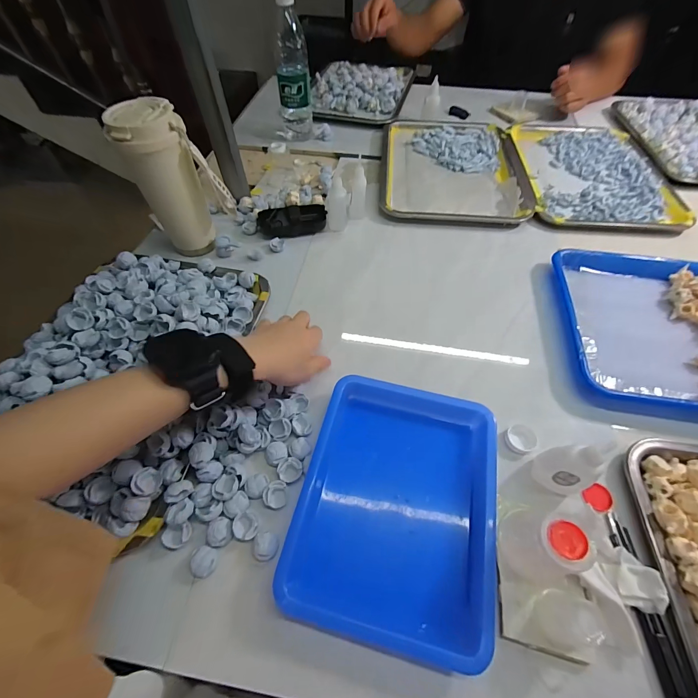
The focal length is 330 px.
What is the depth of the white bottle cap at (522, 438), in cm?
35.0
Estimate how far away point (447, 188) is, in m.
0.64
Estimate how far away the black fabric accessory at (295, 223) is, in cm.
54.1
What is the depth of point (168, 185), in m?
0.42
